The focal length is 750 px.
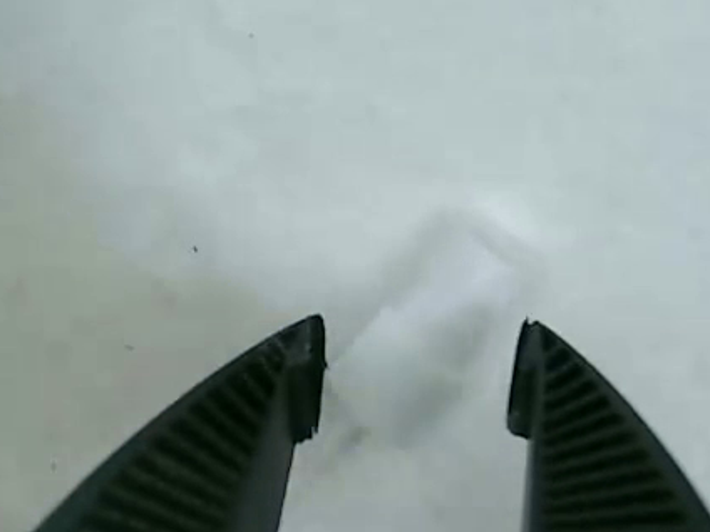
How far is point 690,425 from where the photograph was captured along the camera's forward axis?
0.17 meters

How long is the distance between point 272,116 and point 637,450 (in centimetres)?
10.4

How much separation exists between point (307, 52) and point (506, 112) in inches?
1.75

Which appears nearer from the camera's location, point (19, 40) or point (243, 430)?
point (243, 430)

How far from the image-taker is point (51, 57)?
0.17 metres

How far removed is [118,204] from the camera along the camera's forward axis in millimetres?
174

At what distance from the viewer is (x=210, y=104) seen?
0.17 meters

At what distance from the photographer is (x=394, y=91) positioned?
0.16m

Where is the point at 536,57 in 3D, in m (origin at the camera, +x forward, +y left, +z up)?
(0.157, -0.038, 0.044)

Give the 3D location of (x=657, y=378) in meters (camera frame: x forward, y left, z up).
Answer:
(0.172, -0.070, -0.026)

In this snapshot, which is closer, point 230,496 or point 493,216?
point 230,496

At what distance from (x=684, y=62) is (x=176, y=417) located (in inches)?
4.83

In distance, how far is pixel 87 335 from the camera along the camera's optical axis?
184mm

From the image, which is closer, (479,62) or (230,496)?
(230,496)

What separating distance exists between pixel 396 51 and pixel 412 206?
0.110 feet

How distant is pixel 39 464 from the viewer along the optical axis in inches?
7.74

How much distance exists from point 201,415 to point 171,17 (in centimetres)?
9.2

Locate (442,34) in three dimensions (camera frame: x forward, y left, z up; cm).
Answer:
(15.8, -1.8, 4.9)

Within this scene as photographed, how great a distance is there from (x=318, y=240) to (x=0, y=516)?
0.376 ft

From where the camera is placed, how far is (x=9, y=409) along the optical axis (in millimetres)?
193

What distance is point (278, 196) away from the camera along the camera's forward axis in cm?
17.0
